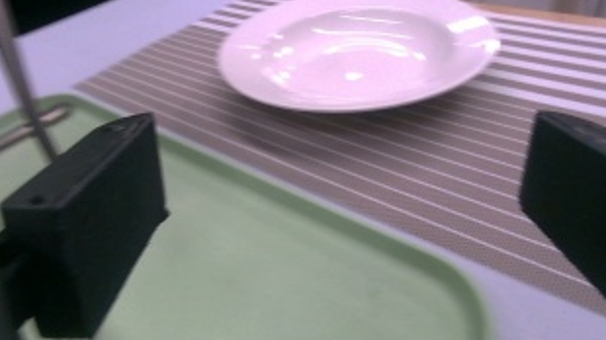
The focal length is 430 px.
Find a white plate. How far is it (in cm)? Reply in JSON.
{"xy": [360, 49], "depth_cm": 37.6}
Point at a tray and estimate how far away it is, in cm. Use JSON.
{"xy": [274, 290], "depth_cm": 19.9}
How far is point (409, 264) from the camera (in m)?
0.198
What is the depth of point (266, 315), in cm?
18.9
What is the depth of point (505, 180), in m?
0.242
